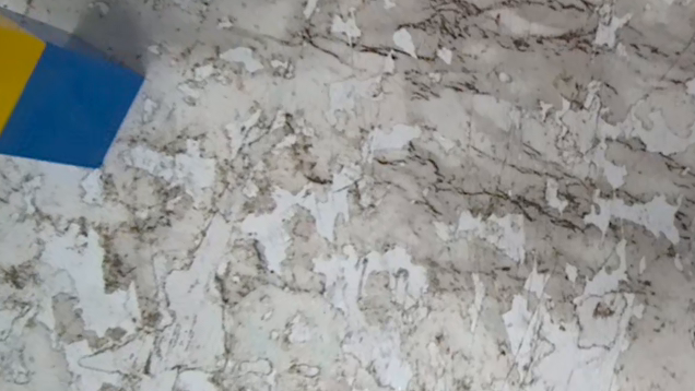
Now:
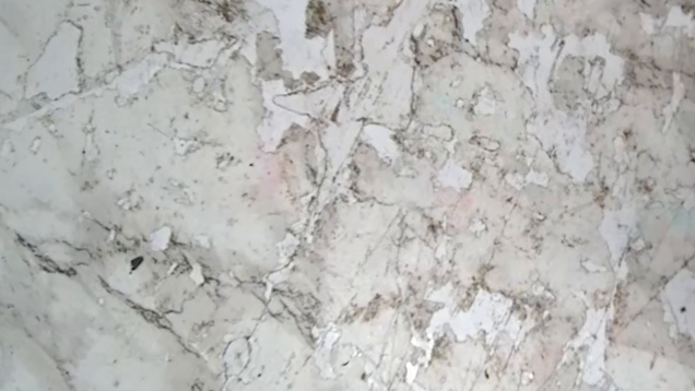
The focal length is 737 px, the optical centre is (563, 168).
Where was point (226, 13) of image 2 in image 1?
[16, 280]
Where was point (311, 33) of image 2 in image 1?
[111, 287]
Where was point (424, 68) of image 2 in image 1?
[233, 305]
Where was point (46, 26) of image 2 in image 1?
out of view
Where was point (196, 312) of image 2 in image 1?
out of view
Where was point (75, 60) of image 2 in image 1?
out of view
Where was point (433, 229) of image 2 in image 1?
out of view
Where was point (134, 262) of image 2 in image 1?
out of view
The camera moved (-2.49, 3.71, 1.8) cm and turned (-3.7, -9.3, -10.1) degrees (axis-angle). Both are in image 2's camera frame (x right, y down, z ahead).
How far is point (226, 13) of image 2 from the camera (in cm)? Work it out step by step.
Same point in image 1: (16, 280)
Lens distortion: small, but non-square pixels can throw off triangulation
Depth ≈ 24.3 cm
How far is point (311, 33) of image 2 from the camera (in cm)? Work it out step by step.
Same point in image 1: (111, 287)
Lens distortion: small, but non-square pixels can throw off triangulation
Depth ≈ 23.4 cm
